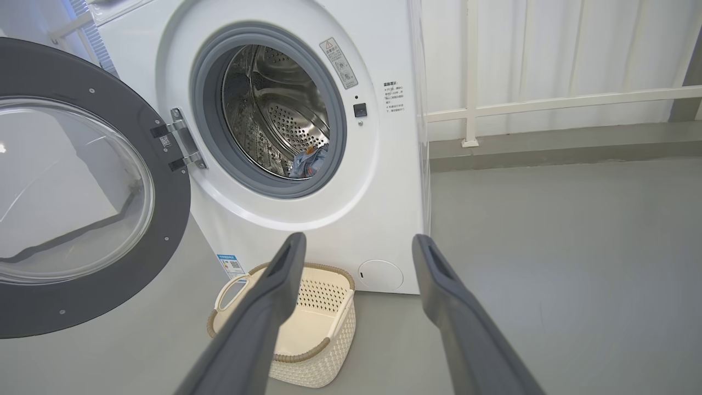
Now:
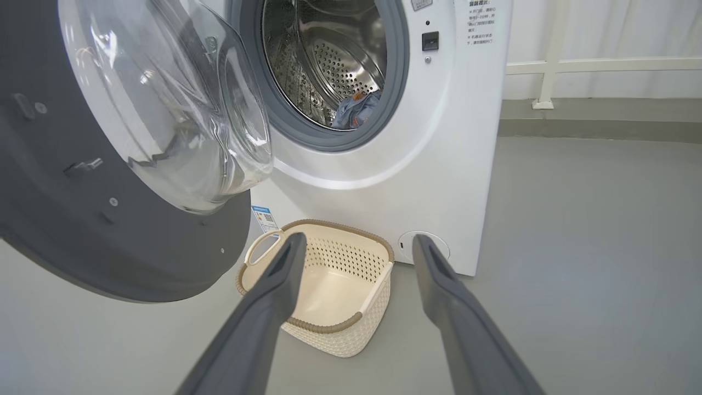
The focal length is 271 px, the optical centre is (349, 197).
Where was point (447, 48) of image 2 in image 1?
[373, 114]
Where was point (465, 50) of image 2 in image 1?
[386, 116]
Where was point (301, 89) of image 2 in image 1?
[259, 145]
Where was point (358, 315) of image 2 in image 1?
[327, 340]
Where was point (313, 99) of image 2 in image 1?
[271, 152]
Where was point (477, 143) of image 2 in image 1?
[406, 183]
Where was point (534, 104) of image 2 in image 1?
[463, 143]
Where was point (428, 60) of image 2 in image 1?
[360, 123]
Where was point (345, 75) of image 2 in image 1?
[298, 131]
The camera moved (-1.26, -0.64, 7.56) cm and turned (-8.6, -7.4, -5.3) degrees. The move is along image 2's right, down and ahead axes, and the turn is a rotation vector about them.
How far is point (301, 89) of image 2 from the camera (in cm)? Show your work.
Same point in image 1: (259, 145)
Lens distortion: small
Corrected for the turn = (259, 145) rotated by (8.6, 7.4, 5.3) degrees = (301, 97)
Disparity in y = 97 - 89 = 8 px, too small to triangulate
Estimated depth ≈ 70.9 cm
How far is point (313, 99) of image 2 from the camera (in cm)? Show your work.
Same point in image 1: (271, 152)
Lens distortion: small
Corrected for the turn = (271, 152) rotated by (8.6, 7.4, 5.3) degrees = (312, 105)
Disparity in y = 105 - 99 = 6 px, too small to triangulate
Estimated depth ≈ 73.8 cm
